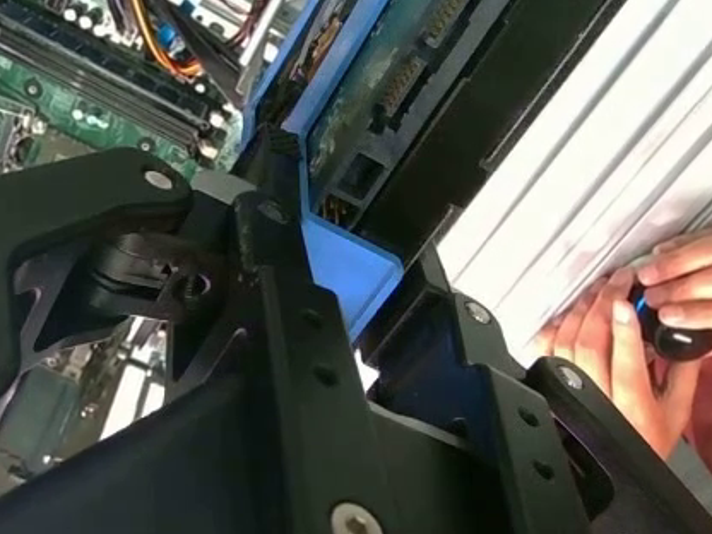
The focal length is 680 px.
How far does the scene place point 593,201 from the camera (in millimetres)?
475

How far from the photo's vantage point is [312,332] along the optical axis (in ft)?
0.284

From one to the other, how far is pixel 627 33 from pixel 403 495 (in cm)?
40.6

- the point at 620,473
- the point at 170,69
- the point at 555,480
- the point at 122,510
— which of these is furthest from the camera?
the point at 170,69

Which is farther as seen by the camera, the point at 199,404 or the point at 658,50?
the point at 658,50

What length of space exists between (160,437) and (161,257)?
3.8cm

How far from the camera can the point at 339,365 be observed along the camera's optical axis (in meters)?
0.084

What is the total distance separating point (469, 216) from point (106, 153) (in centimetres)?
38.9

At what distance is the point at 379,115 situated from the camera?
12.5 centimetres

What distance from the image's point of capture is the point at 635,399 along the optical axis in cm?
47.9

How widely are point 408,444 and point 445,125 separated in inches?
2.38

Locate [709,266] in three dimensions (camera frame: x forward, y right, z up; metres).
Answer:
(0.450, 0.222, 0.001)

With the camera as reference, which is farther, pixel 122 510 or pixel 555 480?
pixel 555 480

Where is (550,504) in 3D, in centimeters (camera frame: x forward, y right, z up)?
(8.2, 2.2, -2.7)

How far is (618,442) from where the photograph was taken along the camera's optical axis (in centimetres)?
11.0

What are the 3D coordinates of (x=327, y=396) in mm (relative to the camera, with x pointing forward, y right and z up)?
(78, -3, -15)

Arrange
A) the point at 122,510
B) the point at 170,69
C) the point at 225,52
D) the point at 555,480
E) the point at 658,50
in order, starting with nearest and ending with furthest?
the point at 122,510 → the point at 555,480 → the point at 225,52 → the point at 170,69 → the point at 658,50

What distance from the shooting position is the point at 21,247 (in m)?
0.078

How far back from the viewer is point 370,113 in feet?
0.414

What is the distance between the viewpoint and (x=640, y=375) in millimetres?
474

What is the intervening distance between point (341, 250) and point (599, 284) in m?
0.425

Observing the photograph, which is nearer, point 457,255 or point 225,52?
point 225,52

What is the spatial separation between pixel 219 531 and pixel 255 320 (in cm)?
2.9
